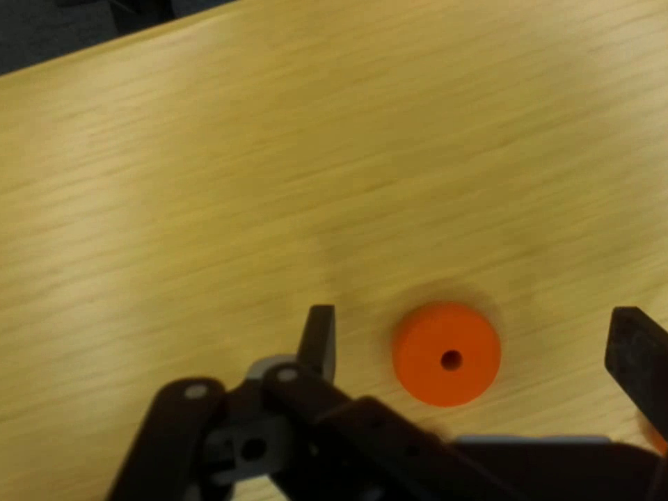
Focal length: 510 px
Input: Tell me how far into the scene the spot at column 111, row 72 sits, measured from the camera. Answer in a sentence.
Output: The camera is 16.5 cm from the spot at column 111, row 72.
Input: Find the distance between the spot at column 1, row 227 and the camera. Tell me briefly.
Output: Somewhere near 17.4 cm.
Input: How far back from the lens is the wood-grained table at pixel column 208, row 174? Answer in a sentence.
Output: The wood-grained table at pixel column 208, row 174 sits about 17.0 cm away.
Input: distance between the spot at column 321, row 204 and the wood-grained table at pixel column 208, row 174? Tell me briefly.
Output: 3.8 cm or so.
Input: Estimate the distance between the camera and the spot at column 428, row 269. Answer in a sentence.
Output: Its depth is about 17.6 cm.
Input: What's the length of the vector from the spot at column 111, row 72 to the spot at column 1, row 227? Tell me briefly.
Output: About 6.2 cm.
Input: quick q: the spot at column 665, row 252 under 7 cm from the cam? Write 1 for yes and 0 for no.
Output: 0
Input: How distant is the spot at column 409, row 280 from the spot at column 665, row 252? Tell me briefly.
Output: 9.4 cm
